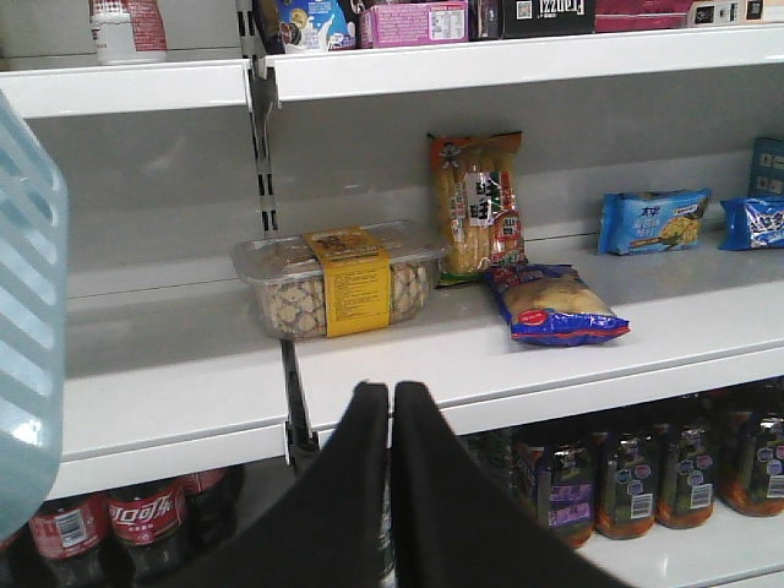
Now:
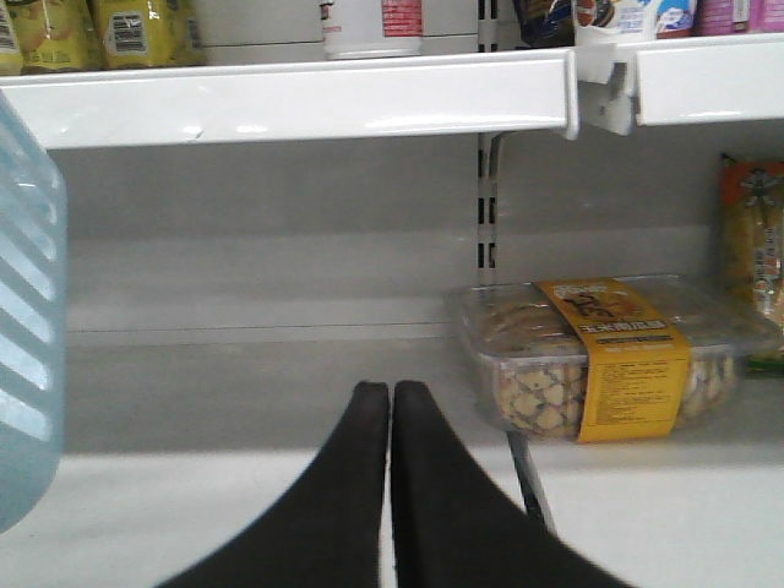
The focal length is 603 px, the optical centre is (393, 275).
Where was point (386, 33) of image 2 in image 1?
[137, 49]
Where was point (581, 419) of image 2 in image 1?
[326, 318]
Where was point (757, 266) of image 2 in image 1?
[452, 210]
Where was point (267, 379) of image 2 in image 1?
[87, 331]
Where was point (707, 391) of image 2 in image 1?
[410, 291]
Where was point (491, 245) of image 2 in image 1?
[273, 212]
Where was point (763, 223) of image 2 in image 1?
[454, 180]
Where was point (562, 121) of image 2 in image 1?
[245, 102]
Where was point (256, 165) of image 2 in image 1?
[62, 155]
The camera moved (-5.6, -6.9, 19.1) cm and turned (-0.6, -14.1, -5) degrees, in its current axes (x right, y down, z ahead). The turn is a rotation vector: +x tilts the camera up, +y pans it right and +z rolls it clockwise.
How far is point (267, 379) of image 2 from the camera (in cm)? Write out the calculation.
Same point in image 1: (87, 331)
Lens distortion: small
Without the rotation = (87, 331) rotated by (0.6, 14.1, 5) degrees = (253, 302)
Disparity in y = 302 - 379 = -77 px
Pixels from centre = 302 - 275 = 27 px
Depth = (focal length * move down - pixels from centre * move ahead) / disparity = (603 * (-6.9) - 27 * 19.1) / (-77) = (-4160.7 - 515.7) / (-77) = -4676.4 / (-77) = 60.7 cm
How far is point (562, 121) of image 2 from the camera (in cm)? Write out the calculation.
Same point in image 1: (245, 102)
Lens distortion: small
Without the rotation = (245, 102) rotated by (0.6, 14.1, 5) degrees = (411, 94)
Disparity in x = 411 - 562 = -151 px
Pixels from centre = 411 - 393 = 18 px
Depth = (focal length * move right - pixels from centre * move ahead) / disparity = (603 * (-5.6) - 18 * 19.1) / (-151) = (-3376.8 - 343.8) / (-151) = -3720.6 / (-151) = 24.6 cm
